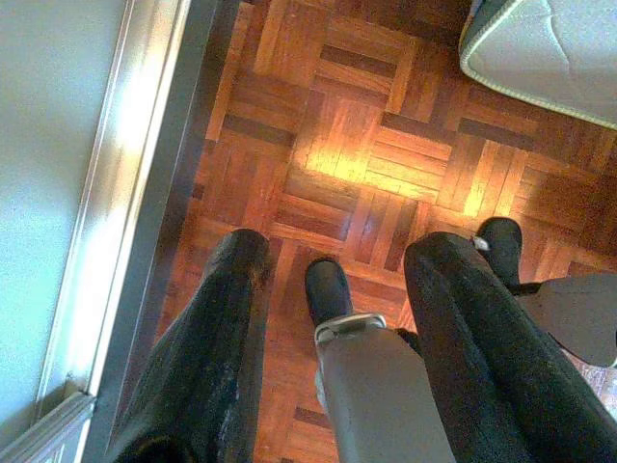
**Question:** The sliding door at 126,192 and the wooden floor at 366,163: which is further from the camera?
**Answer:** The wooden floor.

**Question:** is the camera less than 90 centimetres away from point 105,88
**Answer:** Yes.

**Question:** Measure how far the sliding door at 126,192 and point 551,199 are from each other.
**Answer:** 66.1 centimetres.

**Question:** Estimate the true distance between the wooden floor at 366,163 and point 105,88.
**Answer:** 38.8 centimetres.

